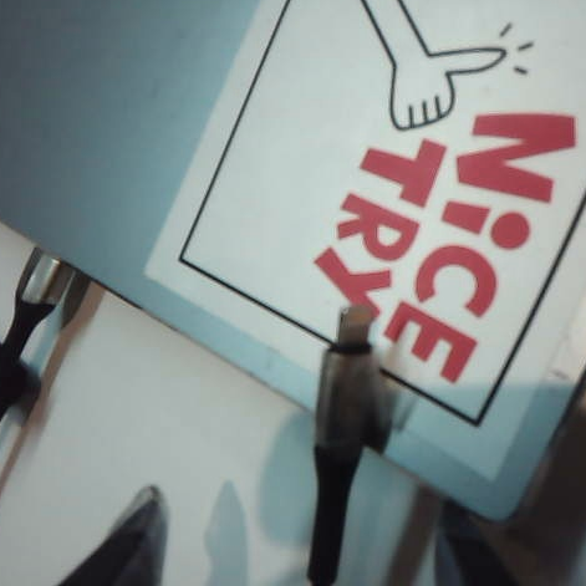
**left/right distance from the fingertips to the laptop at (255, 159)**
left: 0.012 m

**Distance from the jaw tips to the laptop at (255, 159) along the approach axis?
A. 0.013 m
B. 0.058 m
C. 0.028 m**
B

